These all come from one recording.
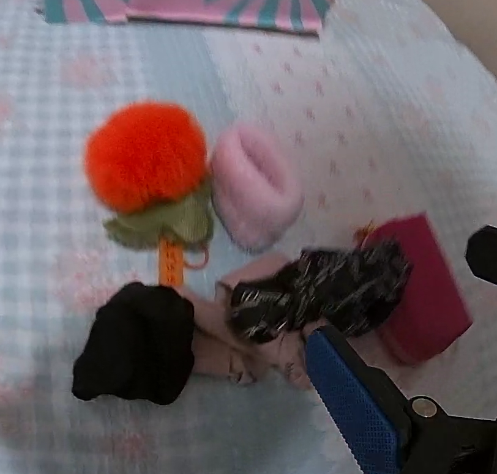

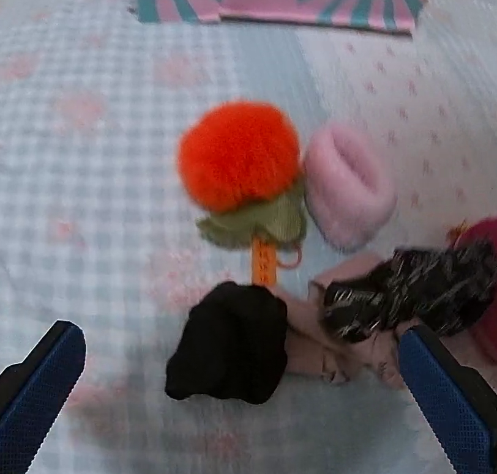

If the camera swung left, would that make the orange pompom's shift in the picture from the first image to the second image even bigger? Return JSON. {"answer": "yes"}
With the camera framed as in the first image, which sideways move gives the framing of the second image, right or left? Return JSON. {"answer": "left"}
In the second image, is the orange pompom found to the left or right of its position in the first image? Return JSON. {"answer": "right"}
